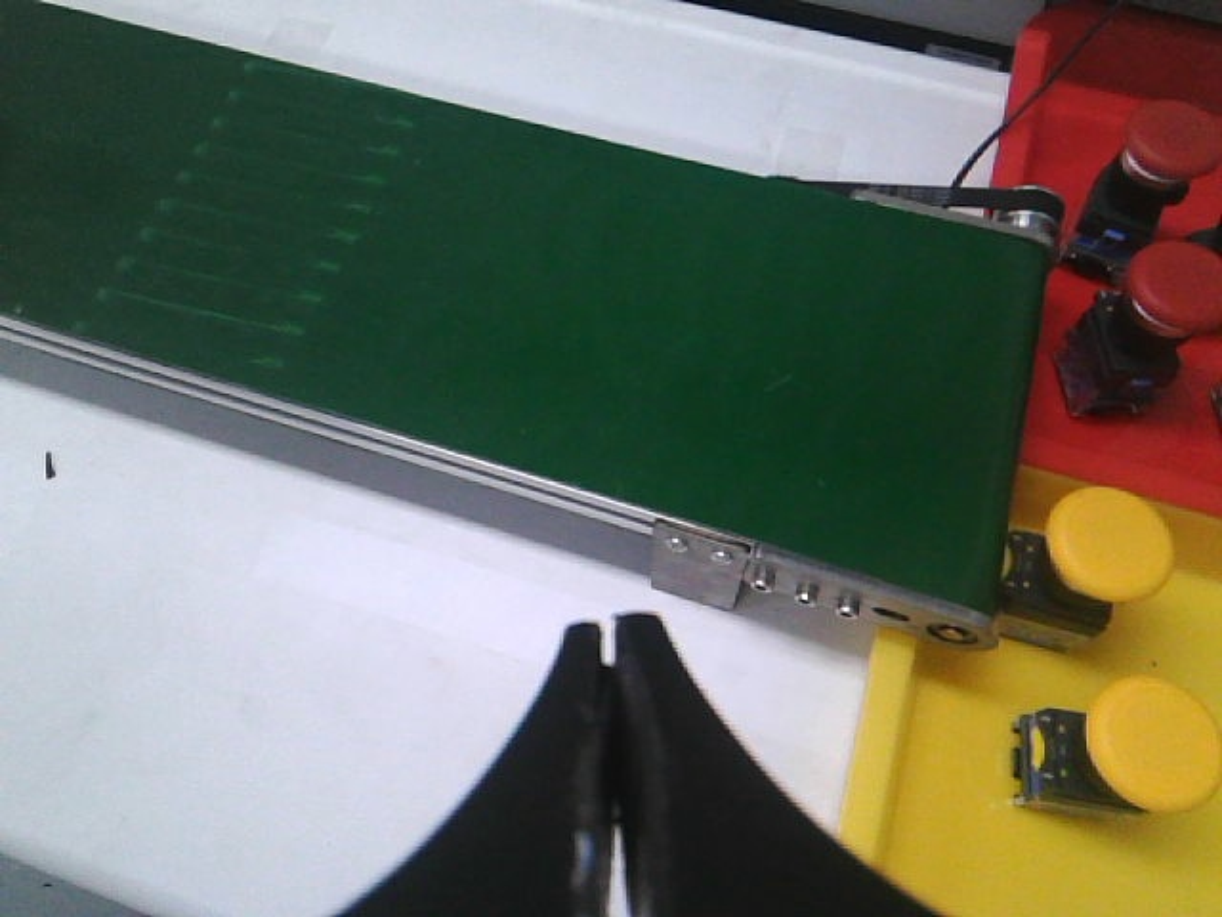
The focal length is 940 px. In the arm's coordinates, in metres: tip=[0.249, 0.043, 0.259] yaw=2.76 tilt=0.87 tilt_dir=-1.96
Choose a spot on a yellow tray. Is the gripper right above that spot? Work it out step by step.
Yellow tray: pixel (930, 816)
Going straight down, the gripper lands at: (628, 871)
Gap right in the picture ≈ 0.106 m
Gap up in the picture ≈ 0.016 m
Picture right, in the arm's axes = (cos(yaw), sin(yaw)) = (cos(2.76), sin(2.76)) = (-0.928, 0.372)
Picture up, in the arm's axes = (-sin(yaw), cos(yaw)) = (-0.372, -0.928)
Move = gap right · picture right + gap up · picture up = 0.106 · (-0.928, 0.372) + 0.016 · (-0.372, -0.928) = (-0.104, 0.025) m
Target = tip + move = (0.249, 0.043) + (-0.104, 0.025) = (0.145, 0.068) m
Length of the move = √((-0.104)² + 0.025²) = 0.107 m
Lined up (within 0.02 m)? 0.107 ≥ 0.02, so no
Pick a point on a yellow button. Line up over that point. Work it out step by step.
Yellow button: pixel (1152, 736)
Going straight down, the gripper lands at: (628, 871)
Gap right in the picture ≈ 0.150 m
Gap up in the picture ≈ 0.027 m
Picture right, in the arm's axes = (cos(yaw), sin(yaw)) = (cos(2.76), sin(2.76)) = (-0.928, 0.372)
Picture up, in the arm's axes = (-sin(yaw), cos(yaw)) = (-0.372, -0.928)
Move = gap right · picture right + gap up · picture up = 0.150 · (-0.928, 0.372) + 0.027 · (-0.372, -0.928) = (-0.149, 0.031) m
Target = tip + move = (0.249, 0.043) + (-0.149, 0.031) = (0.100, 0.074) m
Length of the move = √((-0.149)² + 0.031²) = 0.152 m
Lined up before the move (within 0.02 m)? 0.152 ≥ 0.02, so no
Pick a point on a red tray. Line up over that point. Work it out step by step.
Red tray: pixel (1159, 453)
Going straight down, the gripper lands at: (628, 871)
Gap right in the picture ≈ 0.222 m
Gap up in the picture ≈ 0.152 m
Picture right, in the arm's axes = (cos(yaw), sin(yaw)) = (cos(2.76), sin(2.76)) = (-0.928, 0.372)
Picture up, in the arm's axes = (-sin(yaw), cos(yaw)) = (-0.372, -0.928)
Move = gap right · picture right + gap up · picture up = 0.222 · (-0.928, 0.372) + 0.152 · (-0.372, -0.928) = (-0.263, -0.058) m
Target = tip + move = (0.249, 0.043) + (-0.263, -0.058) = (-0.014, -0.015) m
Length of the move = √((-0.263)² + (-0.058)²) = 0.269 m
Lined up before the move (within 0.02 m)? 0.269 ≥ 0.02, so no
